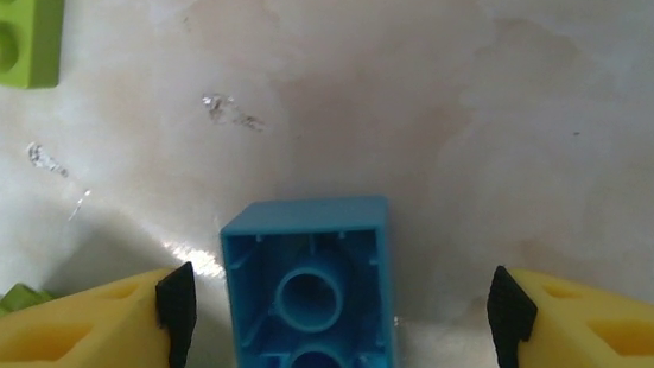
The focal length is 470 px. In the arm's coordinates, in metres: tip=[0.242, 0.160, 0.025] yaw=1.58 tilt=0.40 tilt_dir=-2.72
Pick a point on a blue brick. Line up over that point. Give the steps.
Blue brick: pixel (308, 300)
Going straight down, the gripper lands at: (342, 286)
Offset right in the image ≈ -0.008 m
Offset up in the image ≈ -0.006 m
Image right, in the arm's axes = (cos(yaw), sin(yaw)) = (cos(1.58), sin(1.58)) = (-0.009, 1.000)
Image up, in the arm's axes = (-sin(yaw), cos(yaw)) = (-1.000, -0.009)
Move = offset right * image right + offset up * image up = -0.008 * (-0.009, 1.000) + (-0.006) * (-1.000, -0.009) = (0.006, -0.008) m
Goal = tip + move = (0.242, 0.160) + (0.006, -0.008) = (0.248, 0.152) m
Distance to move = sqrt(0.006^2 + (-0.008)^2) = 0.010 m
Lined up before moving (within 0.02 m)? 0.010 < 0.02, so yes
